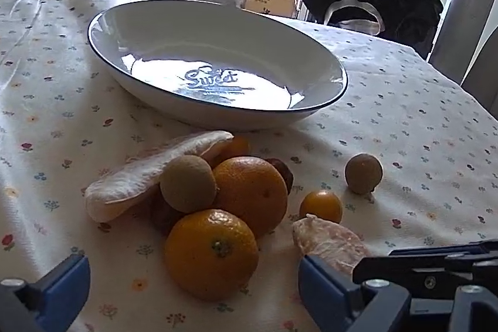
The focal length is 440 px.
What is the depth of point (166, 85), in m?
0.332
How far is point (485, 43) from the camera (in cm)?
110.5
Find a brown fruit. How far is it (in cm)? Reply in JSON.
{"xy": [362, 170], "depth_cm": 26.7}
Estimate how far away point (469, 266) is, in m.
0.130
